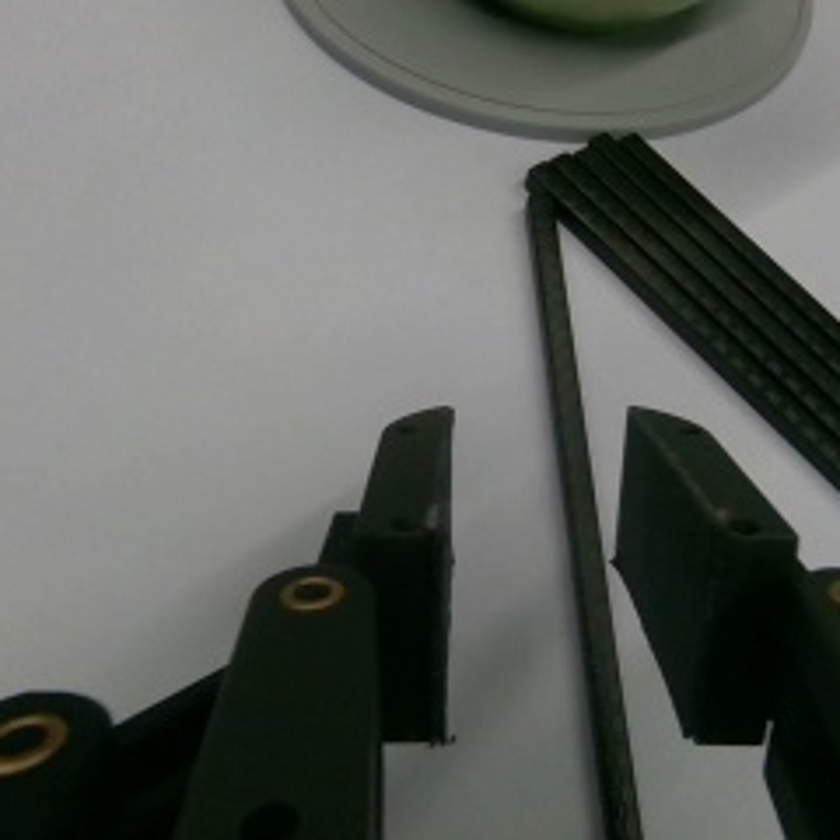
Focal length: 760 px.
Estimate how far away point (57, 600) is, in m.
0.13
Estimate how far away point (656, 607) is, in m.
0.09
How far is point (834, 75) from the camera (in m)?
0.21
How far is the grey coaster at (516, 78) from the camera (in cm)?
20.1
